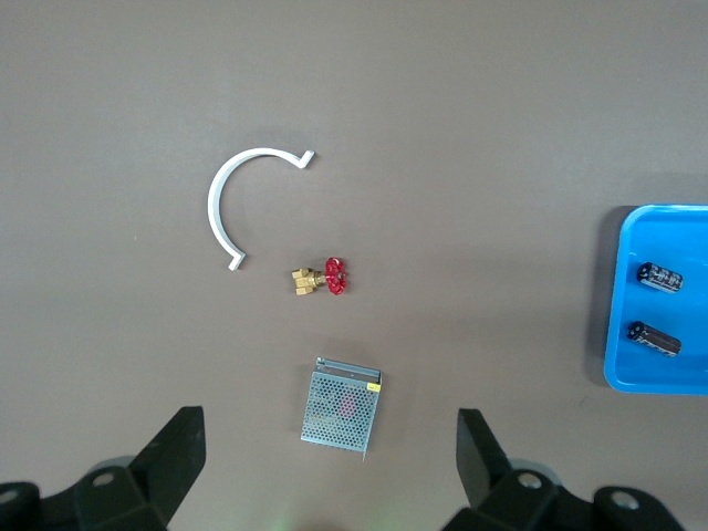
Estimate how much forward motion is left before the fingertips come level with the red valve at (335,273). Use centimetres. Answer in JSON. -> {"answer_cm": 42.0}
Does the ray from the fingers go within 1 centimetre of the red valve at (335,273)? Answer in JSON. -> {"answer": false}
